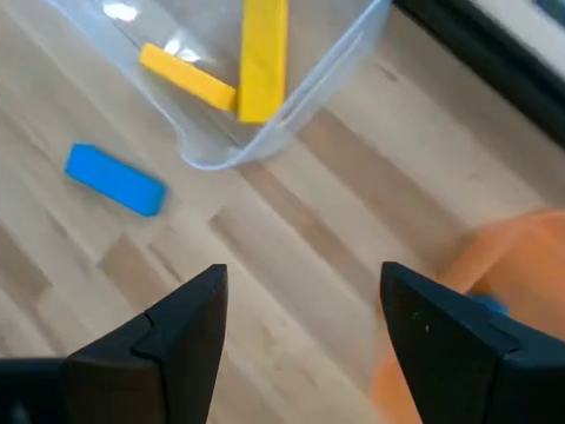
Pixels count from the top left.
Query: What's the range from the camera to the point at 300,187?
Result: 25.3 centimetres.
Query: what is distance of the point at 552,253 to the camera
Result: 22.0 centimetres.
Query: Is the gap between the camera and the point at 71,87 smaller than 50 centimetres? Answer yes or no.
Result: Yes.
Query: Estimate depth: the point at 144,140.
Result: 27.8 centimetres.
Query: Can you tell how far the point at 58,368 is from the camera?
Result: 3.6 centimetres.
